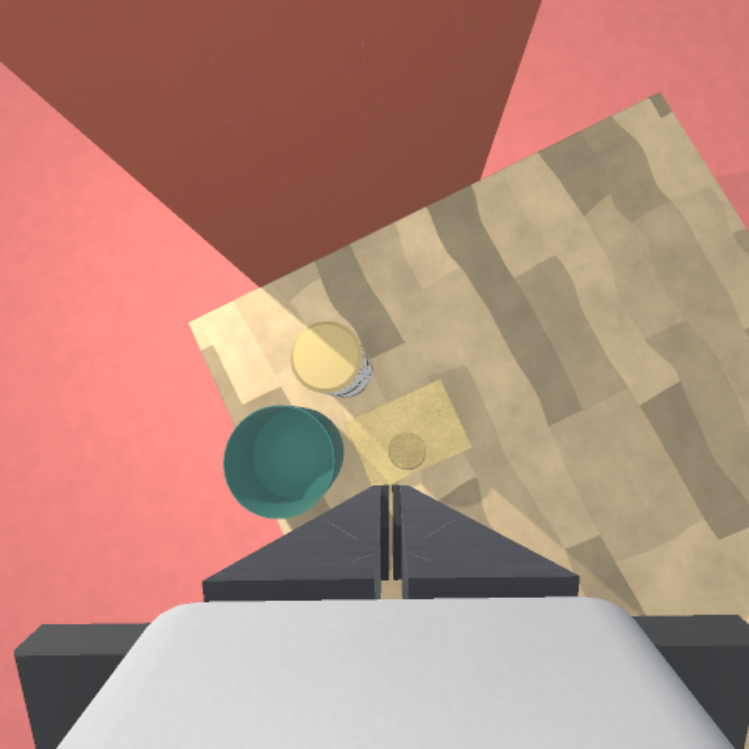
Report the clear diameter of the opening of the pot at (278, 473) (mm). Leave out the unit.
110
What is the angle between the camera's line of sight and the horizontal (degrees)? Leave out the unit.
83
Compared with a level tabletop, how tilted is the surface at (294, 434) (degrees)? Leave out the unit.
0
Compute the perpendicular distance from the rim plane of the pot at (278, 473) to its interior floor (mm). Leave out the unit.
69
